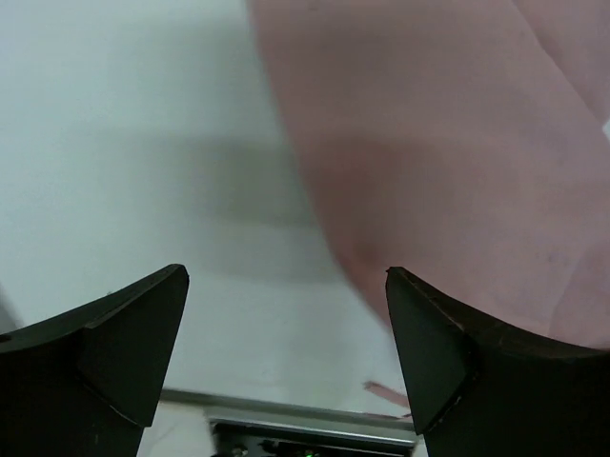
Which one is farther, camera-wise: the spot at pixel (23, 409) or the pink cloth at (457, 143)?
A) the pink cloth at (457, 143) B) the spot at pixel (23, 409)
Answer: A)
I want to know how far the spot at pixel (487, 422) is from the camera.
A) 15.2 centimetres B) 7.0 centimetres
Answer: B)
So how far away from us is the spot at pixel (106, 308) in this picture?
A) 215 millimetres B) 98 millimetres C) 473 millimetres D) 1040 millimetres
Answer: B)
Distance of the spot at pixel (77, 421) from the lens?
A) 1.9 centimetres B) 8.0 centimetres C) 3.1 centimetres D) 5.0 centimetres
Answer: B)
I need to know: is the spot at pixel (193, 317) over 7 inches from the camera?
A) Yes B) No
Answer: A)
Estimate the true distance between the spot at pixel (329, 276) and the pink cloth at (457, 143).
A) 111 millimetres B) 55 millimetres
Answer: A)
